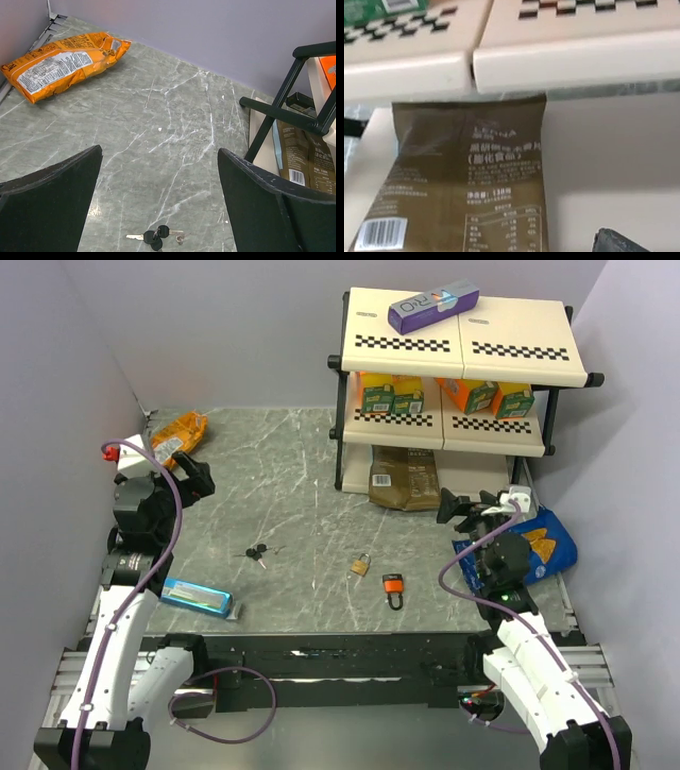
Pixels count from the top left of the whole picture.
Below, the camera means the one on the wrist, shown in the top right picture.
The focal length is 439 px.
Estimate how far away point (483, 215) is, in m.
0.413
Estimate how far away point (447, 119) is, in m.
0.500
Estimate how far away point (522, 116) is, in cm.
49.3
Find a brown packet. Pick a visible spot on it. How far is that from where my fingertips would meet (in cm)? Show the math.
Where the fingertips would meet: at (467, 238), depth ≈ 14.9 cm
Brown packet: at (459, 221), depth ≈ 41.3 cm
Ahead = object depth - fingertip depth = 41.3 - 14.9 = 26.4 cm
Right of the fingertips ≈ -1.7 cm
Down from the fingertips ≈ 1.7 cm
Total distance = sqrt(ahead^2 + right^2 + down^2) = sqrt(26.4^2 + (-1.7)^2 + 1.7^2) = 26.5 cm
